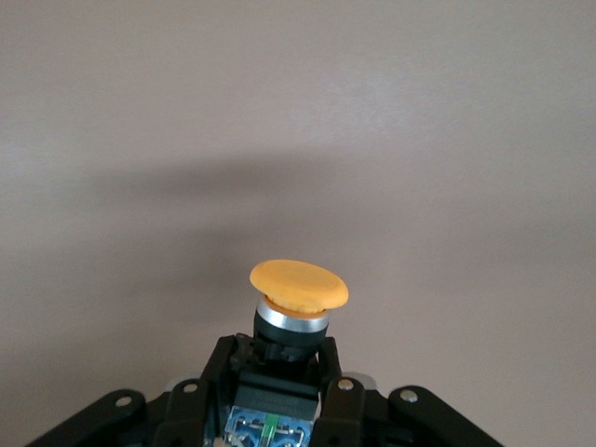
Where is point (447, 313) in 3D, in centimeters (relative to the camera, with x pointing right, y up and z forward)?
(13.7, -8.2, 33.4)

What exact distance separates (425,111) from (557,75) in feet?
0.35

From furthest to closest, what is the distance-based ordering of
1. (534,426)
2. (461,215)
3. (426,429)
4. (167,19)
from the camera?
1. (534,426)
2. (461,215)
3. (167,19)
4. (426,429)

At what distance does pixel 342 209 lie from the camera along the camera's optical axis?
31.3 centimetres

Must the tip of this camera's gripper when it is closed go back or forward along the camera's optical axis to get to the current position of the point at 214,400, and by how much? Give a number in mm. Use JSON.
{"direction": "back", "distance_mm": 43}

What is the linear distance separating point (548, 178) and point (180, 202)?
12.52 inches

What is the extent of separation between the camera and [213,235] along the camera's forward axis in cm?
31.9

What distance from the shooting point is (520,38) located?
281mm

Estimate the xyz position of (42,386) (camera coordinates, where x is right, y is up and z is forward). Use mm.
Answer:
(-255, -159, 353)

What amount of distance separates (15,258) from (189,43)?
0.25m

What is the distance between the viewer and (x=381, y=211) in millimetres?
313

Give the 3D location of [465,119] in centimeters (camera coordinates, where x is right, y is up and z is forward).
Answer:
(13.6, 8.7, 29.5)

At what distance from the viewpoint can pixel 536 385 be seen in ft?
1.15

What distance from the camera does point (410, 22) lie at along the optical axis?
0.28 m

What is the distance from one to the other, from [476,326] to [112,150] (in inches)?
14.28

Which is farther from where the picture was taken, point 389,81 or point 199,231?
point 199,231

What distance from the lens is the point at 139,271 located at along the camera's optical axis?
32.6cm

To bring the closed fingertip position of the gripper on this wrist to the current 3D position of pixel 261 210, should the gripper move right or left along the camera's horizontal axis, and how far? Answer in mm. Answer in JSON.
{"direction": "left", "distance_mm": 23}

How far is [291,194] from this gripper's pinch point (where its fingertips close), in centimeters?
17.0

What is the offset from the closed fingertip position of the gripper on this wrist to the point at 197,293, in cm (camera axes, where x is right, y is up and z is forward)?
(-8.3, -0.4, 16.7)

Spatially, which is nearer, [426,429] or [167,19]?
[426,429]

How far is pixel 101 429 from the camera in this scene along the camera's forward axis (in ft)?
0.32

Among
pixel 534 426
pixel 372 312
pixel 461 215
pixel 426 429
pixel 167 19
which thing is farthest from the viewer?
pixel 534 426

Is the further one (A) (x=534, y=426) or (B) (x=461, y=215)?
(A) (x=534, y=426)

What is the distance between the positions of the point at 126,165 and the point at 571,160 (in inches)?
14.88

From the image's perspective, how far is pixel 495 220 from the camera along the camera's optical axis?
12.37 inches

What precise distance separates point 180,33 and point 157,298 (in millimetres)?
227
